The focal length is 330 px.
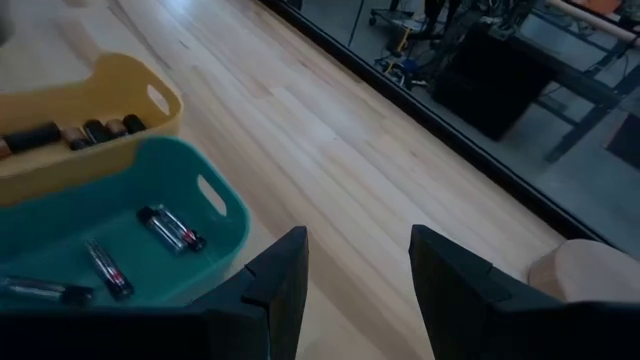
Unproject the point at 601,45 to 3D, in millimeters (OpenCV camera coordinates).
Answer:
(2063, -1012, 2414)

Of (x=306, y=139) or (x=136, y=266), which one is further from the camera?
(x=306, y=139)

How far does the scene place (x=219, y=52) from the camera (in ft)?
1.389

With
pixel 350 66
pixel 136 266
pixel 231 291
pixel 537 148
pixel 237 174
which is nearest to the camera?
pixel 231 291

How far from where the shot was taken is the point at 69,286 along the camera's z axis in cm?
18.9

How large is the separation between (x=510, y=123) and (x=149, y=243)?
2411 mm

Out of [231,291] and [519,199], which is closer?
[231,291]

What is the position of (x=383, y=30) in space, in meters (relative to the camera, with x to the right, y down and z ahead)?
(0.568, -1.419, 3.064)

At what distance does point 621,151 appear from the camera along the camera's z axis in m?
2.479

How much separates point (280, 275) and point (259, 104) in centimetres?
32.3

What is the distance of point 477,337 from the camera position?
2.55 inches

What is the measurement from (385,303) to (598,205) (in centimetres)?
245.9

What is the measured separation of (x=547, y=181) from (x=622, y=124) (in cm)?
104.6

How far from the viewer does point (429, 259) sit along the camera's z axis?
8.6cm

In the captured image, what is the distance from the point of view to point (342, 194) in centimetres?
31.0

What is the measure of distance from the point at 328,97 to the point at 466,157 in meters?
0.191

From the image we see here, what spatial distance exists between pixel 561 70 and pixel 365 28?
163.1 centimetres

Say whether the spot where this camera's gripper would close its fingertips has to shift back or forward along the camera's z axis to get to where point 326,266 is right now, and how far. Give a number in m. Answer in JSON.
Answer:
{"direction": "forward", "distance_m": 0.143}

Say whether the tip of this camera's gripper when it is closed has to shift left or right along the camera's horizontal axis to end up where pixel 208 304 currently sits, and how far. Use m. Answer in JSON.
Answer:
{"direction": "left", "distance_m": 0.031}

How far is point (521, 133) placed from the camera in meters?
2.409

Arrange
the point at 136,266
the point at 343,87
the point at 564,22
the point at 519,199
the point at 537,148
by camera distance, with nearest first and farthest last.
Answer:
the point at 136,266
the point at 519,199
the point at 343,87
the point at 537,148
the point at 564,22

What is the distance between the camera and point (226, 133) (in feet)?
1.056

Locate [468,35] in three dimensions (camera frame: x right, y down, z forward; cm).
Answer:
(92.3, -92.9, 206.8)

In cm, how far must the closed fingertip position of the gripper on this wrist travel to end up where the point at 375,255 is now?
17.2

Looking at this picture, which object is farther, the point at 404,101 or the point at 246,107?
the point at 404,101

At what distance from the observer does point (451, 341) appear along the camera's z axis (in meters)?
0.076

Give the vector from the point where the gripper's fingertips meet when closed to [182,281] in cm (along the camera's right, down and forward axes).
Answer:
(-10.0, 4.5, 10.0)
